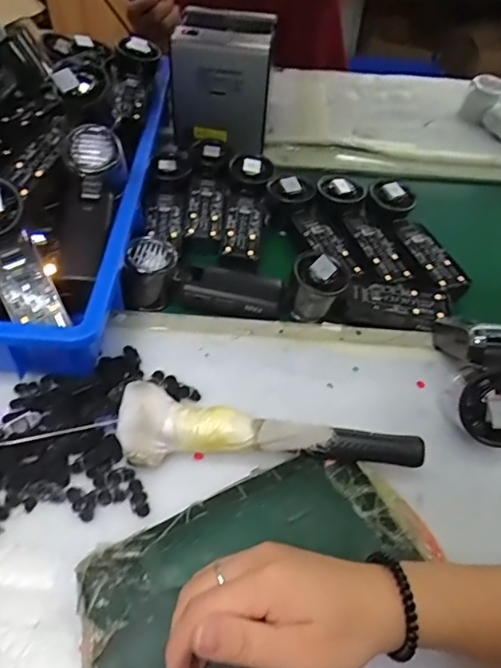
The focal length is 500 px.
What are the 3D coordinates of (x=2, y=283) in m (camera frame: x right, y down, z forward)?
(-0.215, -0.044, 0.437)

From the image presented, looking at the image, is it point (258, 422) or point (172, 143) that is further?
point (172, 143)

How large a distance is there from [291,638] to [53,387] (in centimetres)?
28.8

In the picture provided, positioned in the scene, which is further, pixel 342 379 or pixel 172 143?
pixel 172 143

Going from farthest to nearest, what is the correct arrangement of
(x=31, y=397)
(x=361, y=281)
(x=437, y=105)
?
(x=437, y=105)
(x=361, y=281)
(x=31, y=397)

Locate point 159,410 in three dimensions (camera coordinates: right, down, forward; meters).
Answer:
(-0.068, 0.057, 0.375)

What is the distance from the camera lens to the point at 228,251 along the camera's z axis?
54.5 cm

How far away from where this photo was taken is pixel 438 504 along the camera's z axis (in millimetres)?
380

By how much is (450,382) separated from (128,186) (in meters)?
0.365

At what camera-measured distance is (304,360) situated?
46.4cm

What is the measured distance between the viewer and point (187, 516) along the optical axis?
0.342m

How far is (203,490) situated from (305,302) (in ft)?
0.725

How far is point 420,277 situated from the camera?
0.535m

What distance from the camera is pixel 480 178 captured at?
762 millimetres

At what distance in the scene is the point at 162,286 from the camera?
514 mm

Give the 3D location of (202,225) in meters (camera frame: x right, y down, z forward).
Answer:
(-0.055, -0.125, 0.578)

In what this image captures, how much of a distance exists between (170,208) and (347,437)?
351 millimetres

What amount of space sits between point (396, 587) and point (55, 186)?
0.466m

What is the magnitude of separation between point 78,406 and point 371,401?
0.250 meters

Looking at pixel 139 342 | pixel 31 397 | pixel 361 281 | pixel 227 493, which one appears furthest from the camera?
pixel 361 281

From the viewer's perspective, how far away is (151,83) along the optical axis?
0.633 metres

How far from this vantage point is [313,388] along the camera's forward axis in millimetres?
448

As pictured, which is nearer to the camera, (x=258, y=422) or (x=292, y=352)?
(x=258, y=422)
